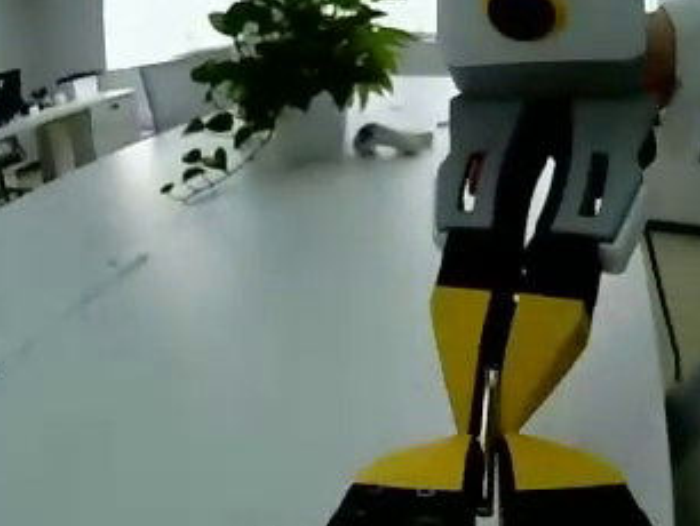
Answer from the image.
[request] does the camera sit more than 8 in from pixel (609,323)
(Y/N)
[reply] Y
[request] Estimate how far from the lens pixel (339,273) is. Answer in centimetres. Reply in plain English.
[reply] The camera sees pixel (339,273) at a depth of 50.3 cm.
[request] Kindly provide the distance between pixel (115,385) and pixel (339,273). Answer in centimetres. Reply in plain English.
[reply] In the real scene, pixel (115,385) and pixel (339,273) are separated by 25.3 cm, point to point.
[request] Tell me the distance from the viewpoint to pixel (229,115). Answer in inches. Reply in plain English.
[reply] In this image, the depth of pixel (229,115) is roughly 30.4 in.
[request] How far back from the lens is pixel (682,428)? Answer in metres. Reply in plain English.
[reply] The estimated depth of pixel (682,428) from the camera is 0.268 m.
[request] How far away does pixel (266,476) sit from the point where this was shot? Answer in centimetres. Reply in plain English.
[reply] The z-distance from the camera to pixel (266,476) is 28.4 cm.
